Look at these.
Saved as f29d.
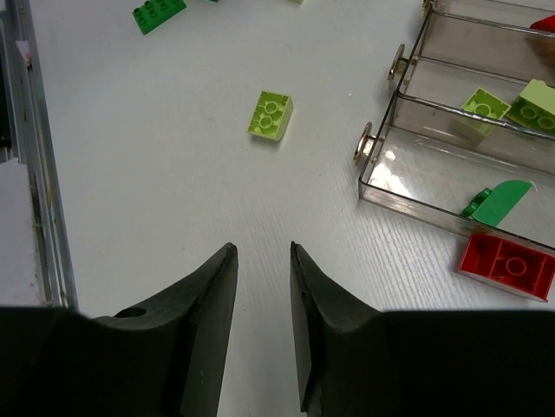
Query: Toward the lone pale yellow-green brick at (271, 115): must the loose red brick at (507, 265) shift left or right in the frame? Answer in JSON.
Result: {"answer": "left"}
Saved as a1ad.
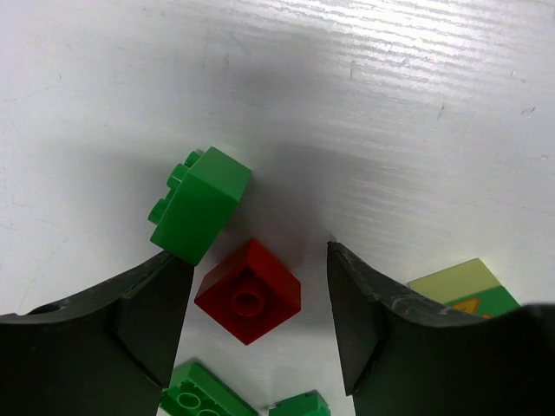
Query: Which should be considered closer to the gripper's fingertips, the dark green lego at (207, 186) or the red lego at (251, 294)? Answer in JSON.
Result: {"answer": "red lego"}
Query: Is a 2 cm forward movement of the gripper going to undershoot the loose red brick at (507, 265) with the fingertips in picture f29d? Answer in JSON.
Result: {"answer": true}
